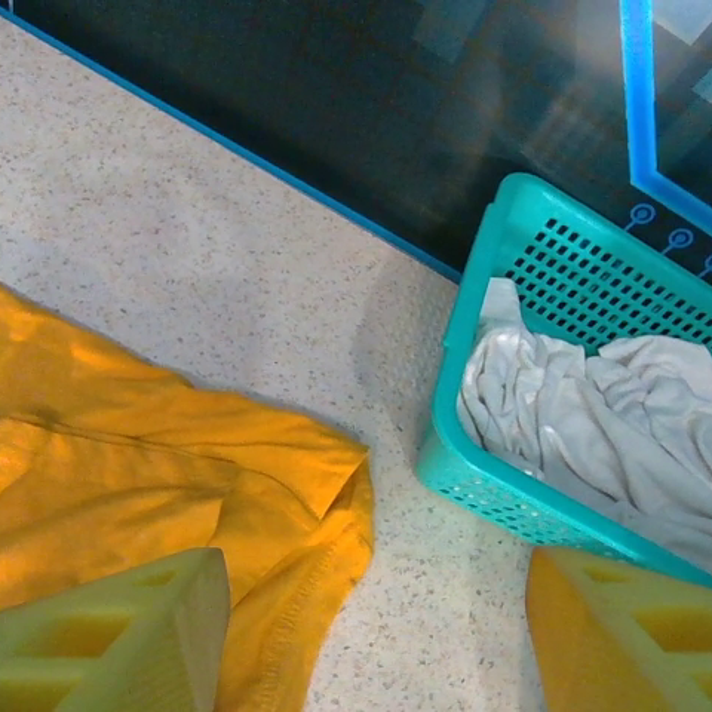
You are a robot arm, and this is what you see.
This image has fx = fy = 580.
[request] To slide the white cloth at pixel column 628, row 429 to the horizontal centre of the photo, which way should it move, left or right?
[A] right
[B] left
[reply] B
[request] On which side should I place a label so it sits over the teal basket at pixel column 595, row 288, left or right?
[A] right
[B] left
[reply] A
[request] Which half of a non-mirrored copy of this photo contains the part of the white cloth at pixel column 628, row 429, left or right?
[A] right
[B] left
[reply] A
